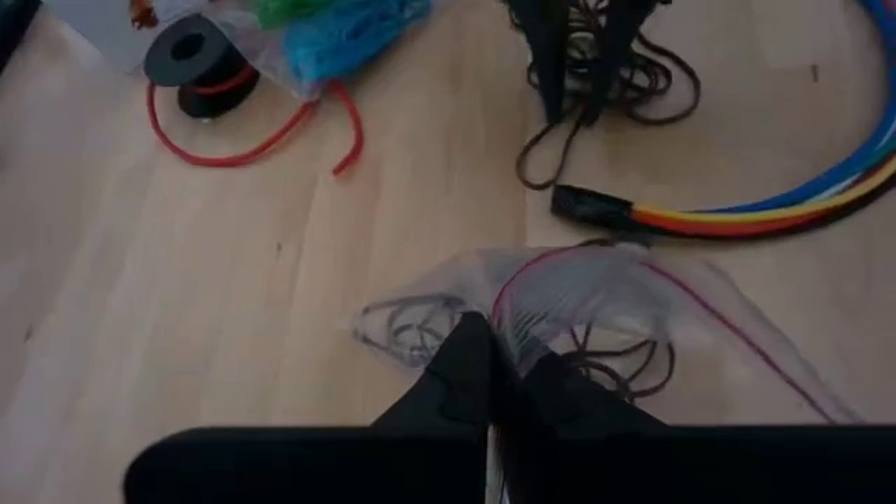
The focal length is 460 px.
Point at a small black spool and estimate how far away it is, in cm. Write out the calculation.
Pixel: (193, 60)
Edge pixels: (162, 32), (235, 105)
Apparent size = sqrt((235 - 162)^2 + (105 - 32)^2) = 103 px
Real size: about 7.0 cm
Depth = focal length * real size / apparent size = 460 * 7.0 / 103 = 31.3 cm
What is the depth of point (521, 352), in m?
0.084
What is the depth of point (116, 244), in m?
0.298
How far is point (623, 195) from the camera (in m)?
0.236
